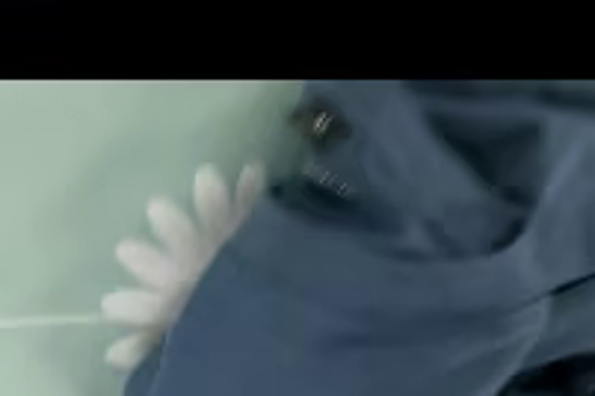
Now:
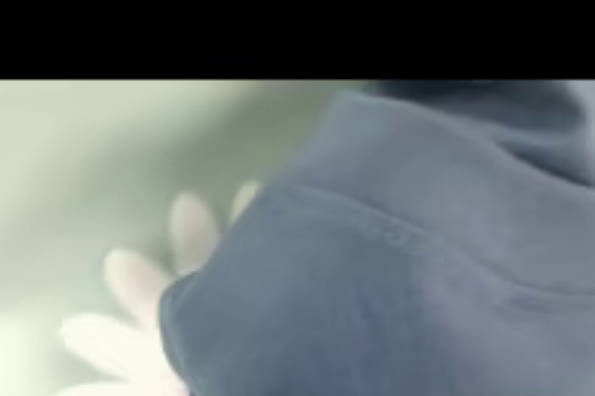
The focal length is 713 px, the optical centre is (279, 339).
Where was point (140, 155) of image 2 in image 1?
[183, 120]
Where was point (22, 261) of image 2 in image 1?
[95, 190]
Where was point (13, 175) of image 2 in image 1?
[94, 128]
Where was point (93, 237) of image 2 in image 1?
[145, 177]
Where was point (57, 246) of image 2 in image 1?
[120, 181]
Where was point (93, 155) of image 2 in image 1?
[149, 117]
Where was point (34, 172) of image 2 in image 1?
[108, 127]
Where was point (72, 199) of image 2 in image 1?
[133, 148]
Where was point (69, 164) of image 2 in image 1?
[133, 123]
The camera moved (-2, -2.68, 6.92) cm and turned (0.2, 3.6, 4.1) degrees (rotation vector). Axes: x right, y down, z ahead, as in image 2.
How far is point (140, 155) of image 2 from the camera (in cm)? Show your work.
Match in image 1: (183, 120)
Lens distortion: small
Corrected for the turn = (183, 120) rotated by (-0.2, -3.6, -4.1) degrees = (122, 129)
Disparity in y = 129 − 155 = -26 px
Pixels from centre = 129 − 339 = -210 px
Depth = (focal length × move down − pixels from centre × move ahead) ÷ disparity = (713 × (-2.68) − (-210) × 6.92) ÷ (-26) = (-1910.84 − (-1453.2)) ÷ (-26) = -457.64 ÷ (-26) = 17.6 cm
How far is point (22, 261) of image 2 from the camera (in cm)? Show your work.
Match in image 1: (95, 190)
Lens distortion: small
Corrected for the turn = (95, 190) rotated by (-0.2, -3.6, -4.1) degrees = (36, 205)
Disparity in y = 205 − 261 = -56 px
Pixels from centre = 205 − 339 = -134 px
Depth = (focal length × move down − pixels from centre × move ahead) ÷ disparity = (713 × (-2.68) − (-134) × 6.92) ÷ (-56) = (-1910.84 − (-927.28)) ÷ (-56) = -983.56 ÷ (-56) = 17.6 cm
